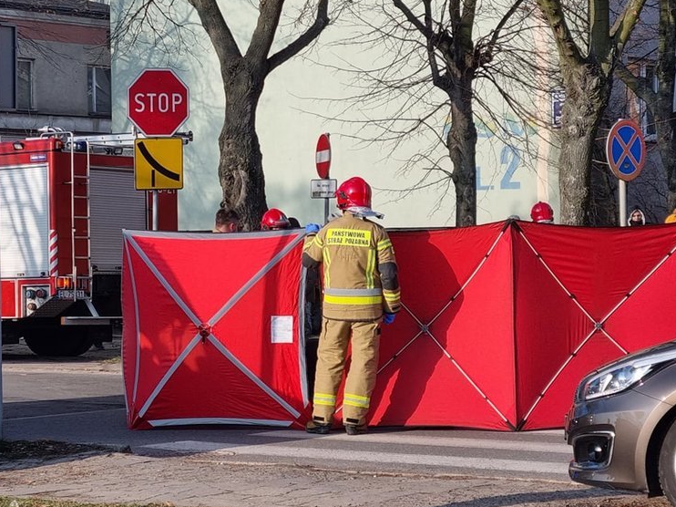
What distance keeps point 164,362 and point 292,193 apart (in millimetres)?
22037

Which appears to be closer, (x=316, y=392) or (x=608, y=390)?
(x=608, y=390)

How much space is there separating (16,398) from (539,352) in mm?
5935

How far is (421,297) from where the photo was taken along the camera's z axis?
35.4 ft

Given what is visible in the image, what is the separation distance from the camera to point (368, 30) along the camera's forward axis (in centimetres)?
3105

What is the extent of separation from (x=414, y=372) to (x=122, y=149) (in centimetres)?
956

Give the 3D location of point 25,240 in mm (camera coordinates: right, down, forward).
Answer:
(-4453, -189, 18516)

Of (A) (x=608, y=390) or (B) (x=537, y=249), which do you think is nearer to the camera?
(A) (x=608, y=390)

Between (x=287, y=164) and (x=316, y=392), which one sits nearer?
(x=316, y=392)

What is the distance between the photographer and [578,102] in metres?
15.4

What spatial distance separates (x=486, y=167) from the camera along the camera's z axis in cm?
2894

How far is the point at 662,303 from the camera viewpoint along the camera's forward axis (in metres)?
10.7

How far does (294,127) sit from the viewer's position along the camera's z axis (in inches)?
1285

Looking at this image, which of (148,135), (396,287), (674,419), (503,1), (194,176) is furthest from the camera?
(194,176)

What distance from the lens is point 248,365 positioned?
10913 millimetres

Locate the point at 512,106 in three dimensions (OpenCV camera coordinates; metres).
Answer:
(2.96, -2.50, 22.05)

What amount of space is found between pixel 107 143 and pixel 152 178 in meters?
5.84

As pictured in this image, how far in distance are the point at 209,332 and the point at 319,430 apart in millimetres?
1285

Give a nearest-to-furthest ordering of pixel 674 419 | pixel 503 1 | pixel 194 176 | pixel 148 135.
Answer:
1. pixel 674 419
2. pixel 148 135
3. pixel 503 1
4. pixel 194 176

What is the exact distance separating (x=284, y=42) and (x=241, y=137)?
614 inches

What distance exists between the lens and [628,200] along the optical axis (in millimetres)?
28438

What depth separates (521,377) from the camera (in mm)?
10507

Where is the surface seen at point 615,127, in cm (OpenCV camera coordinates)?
(324, -147, 1513)
